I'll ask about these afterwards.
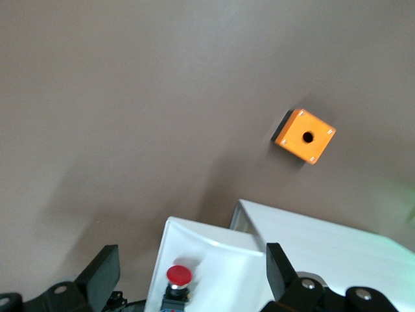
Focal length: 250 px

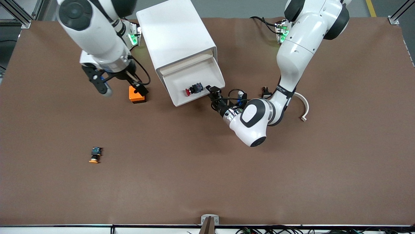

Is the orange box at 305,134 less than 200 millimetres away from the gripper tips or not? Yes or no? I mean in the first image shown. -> No
